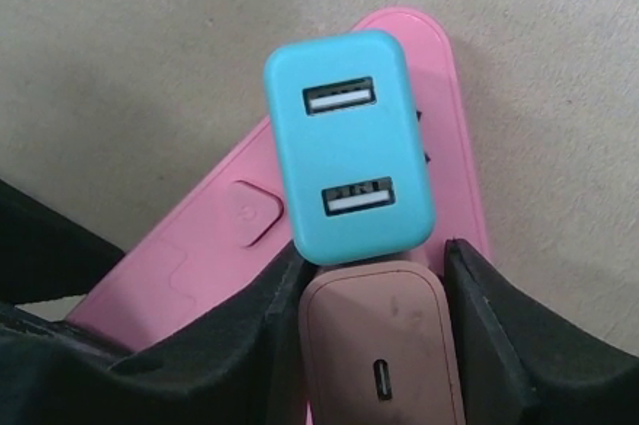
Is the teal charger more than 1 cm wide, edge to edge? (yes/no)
Yes.

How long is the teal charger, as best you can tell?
3.9 cm.

